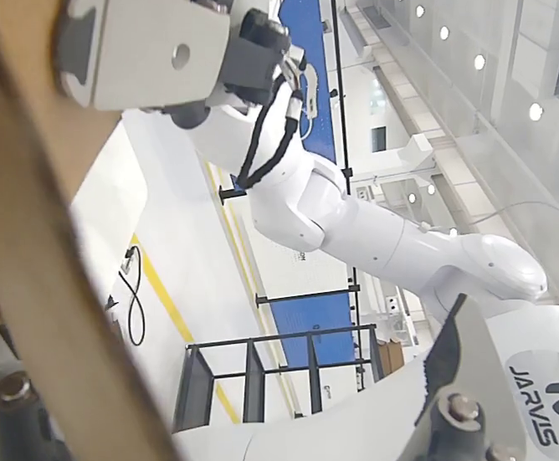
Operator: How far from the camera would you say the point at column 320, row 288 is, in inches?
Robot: 158.7
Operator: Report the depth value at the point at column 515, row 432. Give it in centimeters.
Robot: 8.1
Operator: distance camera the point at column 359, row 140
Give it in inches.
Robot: 248.0
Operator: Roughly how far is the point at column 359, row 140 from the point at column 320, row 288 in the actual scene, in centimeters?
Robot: 306.6
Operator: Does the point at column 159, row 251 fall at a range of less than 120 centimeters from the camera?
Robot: no
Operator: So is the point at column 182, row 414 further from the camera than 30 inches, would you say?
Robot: yes
